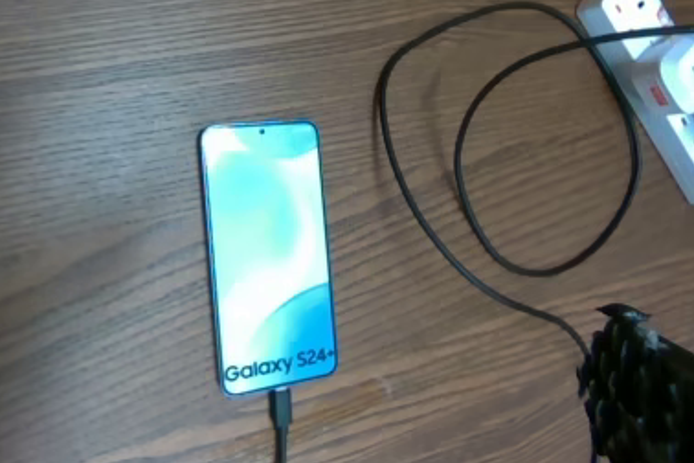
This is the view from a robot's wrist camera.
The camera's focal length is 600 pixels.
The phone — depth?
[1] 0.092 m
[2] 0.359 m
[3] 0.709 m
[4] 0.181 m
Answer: 2
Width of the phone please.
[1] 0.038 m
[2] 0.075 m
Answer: 2
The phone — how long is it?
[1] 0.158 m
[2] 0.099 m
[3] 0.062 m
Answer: 1
